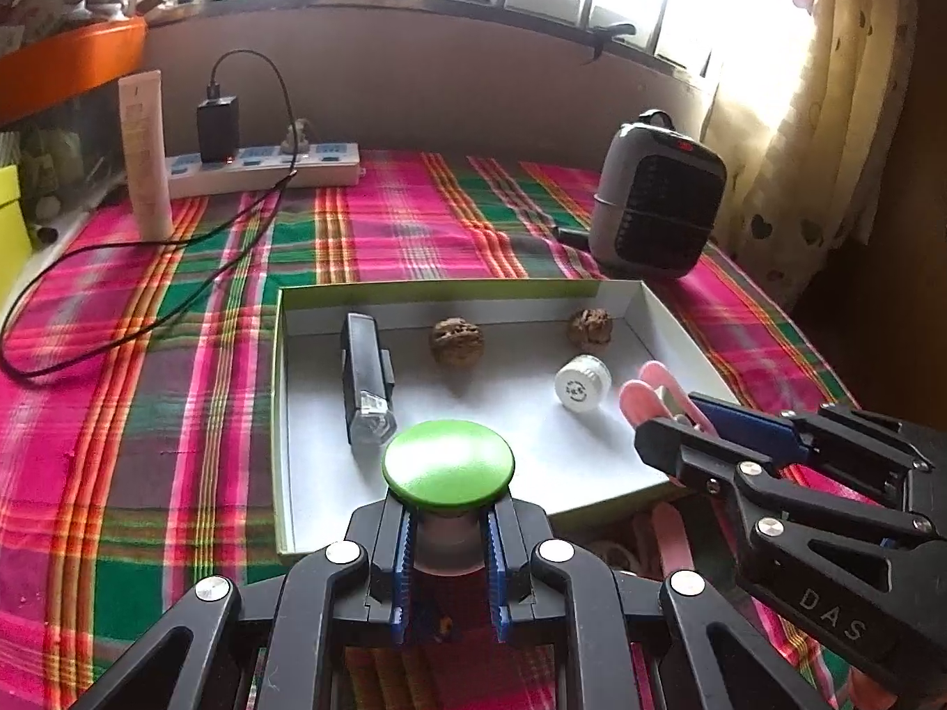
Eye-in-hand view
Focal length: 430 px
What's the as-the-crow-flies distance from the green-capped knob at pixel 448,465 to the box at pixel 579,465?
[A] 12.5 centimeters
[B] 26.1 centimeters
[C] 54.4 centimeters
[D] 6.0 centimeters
A
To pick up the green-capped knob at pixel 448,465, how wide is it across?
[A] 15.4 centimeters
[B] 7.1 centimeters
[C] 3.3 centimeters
C
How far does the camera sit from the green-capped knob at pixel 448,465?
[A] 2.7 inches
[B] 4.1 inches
B
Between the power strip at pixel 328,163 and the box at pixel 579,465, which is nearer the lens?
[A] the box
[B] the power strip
A
